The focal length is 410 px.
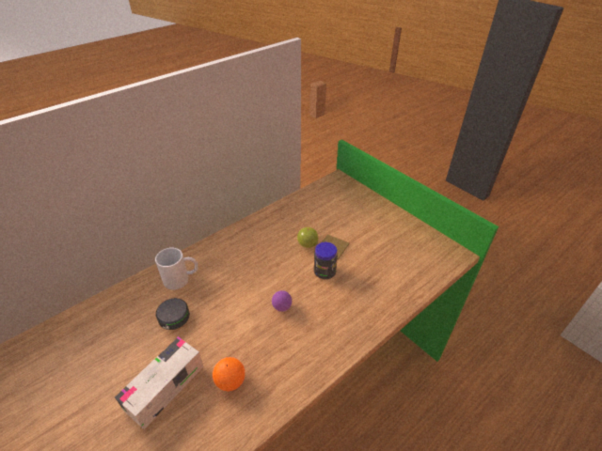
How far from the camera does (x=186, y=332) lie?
1082 millimetres

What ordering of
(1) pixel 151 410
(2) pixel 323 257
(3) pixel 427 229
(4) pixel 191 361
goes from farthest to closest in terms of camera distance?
1. (3) pixel 427 229
2. (2) pixel 323 257
3. (4) pixel 191 361
4. (1) pixel 151 410

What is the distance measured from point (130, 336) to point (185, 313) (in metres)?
0.15

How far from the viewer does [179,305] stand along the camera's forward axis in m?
1.10

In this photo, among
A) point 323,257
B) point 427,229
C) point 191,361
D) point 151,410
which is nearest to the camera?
point 151,410

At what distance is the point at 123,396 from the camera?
0.88m

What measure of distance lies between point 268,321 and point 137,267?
2.321 ft

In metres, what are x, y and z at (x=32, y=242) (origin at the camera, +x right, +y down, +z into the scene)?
(-0.815, 0.053, 1.237)

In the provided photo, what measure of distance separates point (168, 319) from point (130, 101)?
25.71 inches

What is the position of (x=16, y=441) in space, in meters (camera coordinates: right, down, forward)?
(-0.615, 0.466, 0.881)

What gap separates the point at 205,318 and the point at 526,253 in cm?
180.8

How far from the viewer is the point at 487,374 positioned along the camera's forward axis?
1.67m

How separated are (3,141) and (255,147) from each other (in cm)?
83.3

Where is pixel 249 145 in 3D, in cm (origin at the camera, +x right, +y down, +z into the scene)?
(-20.2, -31.7, 160.8)

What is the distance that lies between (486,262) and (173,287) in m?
1.64

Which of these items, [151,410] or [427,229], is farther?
[427,229]

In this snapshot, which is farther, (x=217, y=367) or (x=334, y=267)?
(x=334, y=267)

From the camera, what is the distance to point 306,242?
4.181ft

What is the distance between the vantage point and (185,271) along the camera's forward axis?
3.889ft

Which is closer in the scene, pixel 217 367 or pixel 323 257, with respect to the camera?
pixel 217 367

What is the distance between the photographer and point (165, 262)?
1.20 m

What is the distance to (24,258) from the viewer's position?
1.25m

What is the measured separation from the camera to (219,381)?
3.031ft
